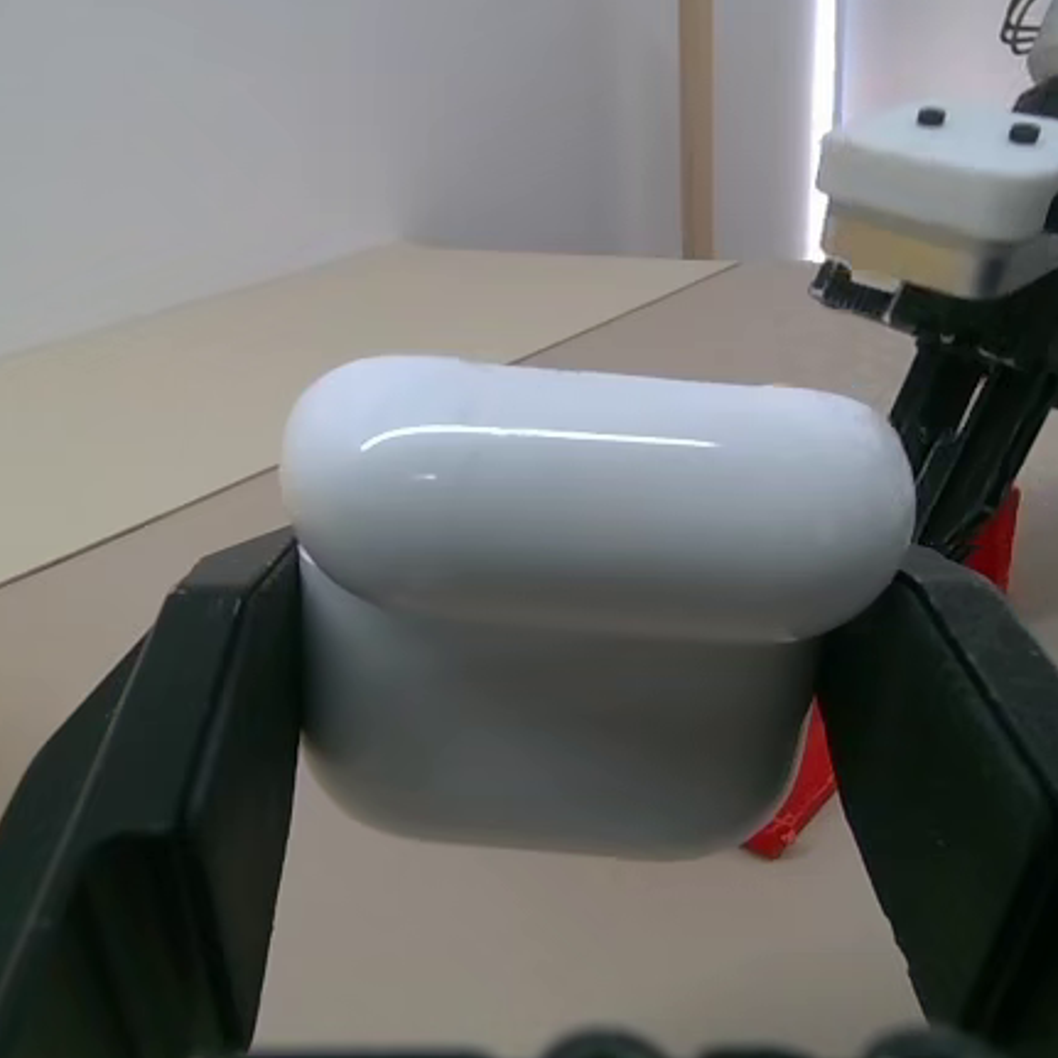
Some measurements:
**Question:** Looking at the white case, how wide is it in millimetres? Tell me briefly.
**Answer:** 46 millimetres, roughly.

**Question:** Distance of the white case from the lens in millimetres? Tell me briefly.
**Answer:** The depth is 76 millimetres.

